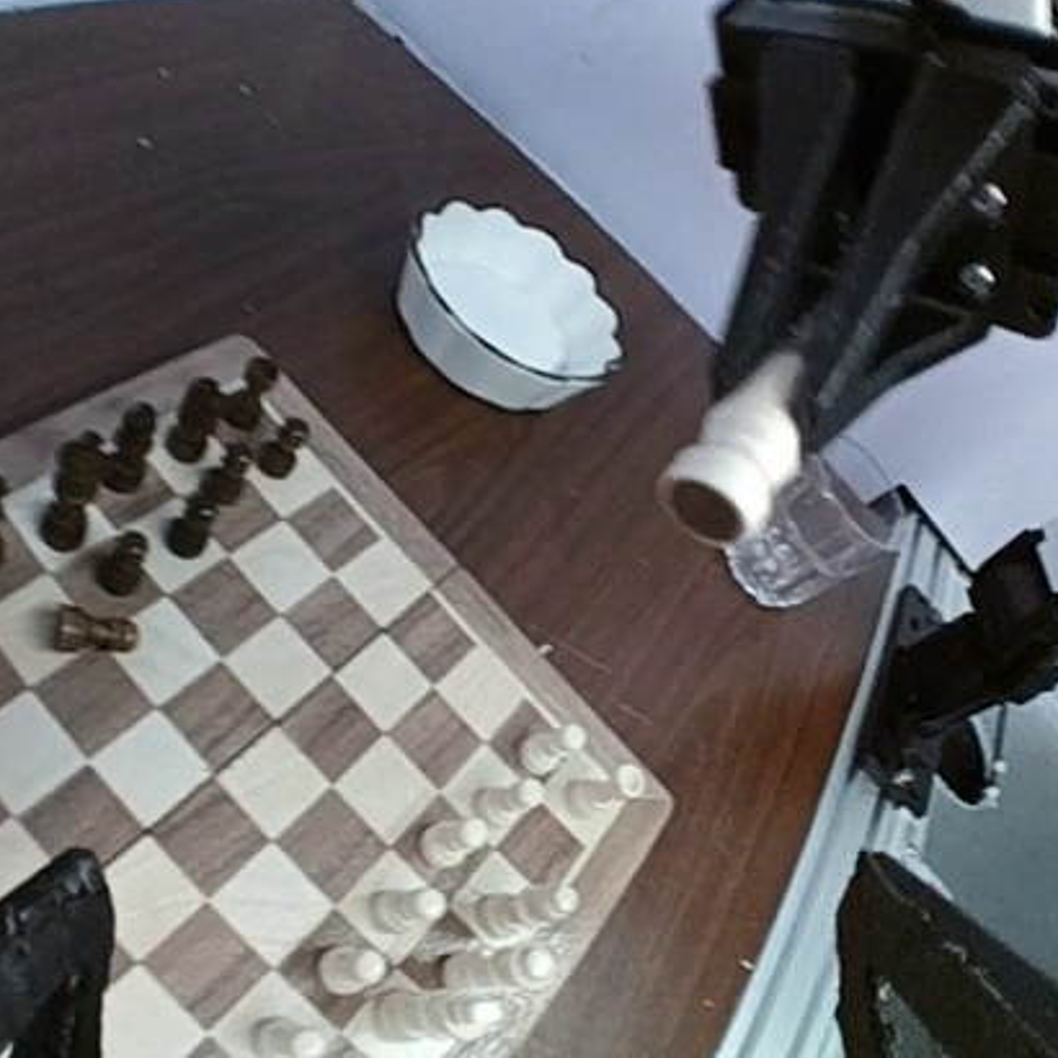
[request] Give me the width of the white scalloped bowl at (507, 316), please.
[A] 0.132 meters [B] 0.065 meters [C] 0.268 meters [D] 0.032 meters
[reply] A
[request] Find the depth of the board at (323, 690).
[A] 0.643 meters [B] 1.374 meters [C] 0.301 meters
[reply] C
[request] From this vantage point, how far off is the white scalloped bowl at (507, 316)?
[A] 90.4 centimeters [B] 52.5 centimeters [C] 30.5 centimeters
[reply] B
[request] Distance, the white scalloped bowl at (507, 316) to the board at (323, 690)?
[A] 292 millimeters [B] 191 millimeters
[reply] A
